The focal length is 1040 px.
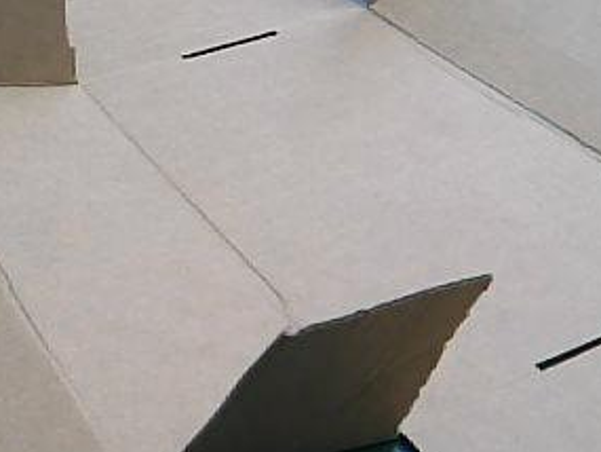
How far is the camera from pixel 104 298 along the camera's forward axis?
40.7 cm

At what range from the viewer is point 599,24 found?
21.27 inches

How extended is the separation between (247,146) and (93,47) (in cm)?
13.4

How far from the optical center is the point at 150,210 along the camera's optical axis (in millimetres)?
457

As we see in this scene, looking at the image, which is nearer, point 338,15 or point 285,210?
point 285,210

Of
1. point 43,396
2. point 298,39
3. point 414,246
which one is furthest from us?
point 298,39

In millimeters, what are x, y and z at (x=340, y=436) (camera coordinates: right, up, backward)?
(13, -67, -334)

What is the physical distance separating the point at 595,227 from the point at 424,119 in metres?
0.11

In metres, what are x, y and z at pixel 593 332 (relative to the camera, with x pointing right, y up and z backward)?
(0.108, -0.040, -0.403)

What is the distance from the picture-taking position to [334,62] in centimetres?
57.3

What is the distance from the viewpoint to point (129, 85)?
54.6cm

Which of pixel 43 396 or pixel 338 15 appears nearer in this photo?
pixel 43 396

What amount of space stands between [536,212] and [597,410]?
118 mm

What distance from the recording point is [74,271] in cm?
41.9

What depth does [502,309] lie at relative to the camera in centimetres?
41.1

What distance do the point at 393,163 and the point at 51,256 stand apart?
16.6 cm

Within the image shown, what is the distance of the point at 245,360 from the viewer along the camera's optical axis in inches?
15.08

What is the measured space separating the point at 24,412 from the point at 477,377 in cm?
16.2

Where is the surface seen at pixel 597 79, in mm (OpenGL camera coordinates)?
(143, 71, -534)

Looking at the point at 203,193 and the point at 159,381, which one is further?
the point at 203,193

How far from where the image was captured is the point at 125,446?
34.5cm

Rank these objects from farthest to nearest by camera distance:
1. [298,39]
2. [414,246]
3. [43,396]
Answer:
1. [298,39]
2. [414,246]
3. [43,396]

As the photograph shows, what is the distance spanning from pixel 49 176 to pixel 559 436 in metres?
0.25
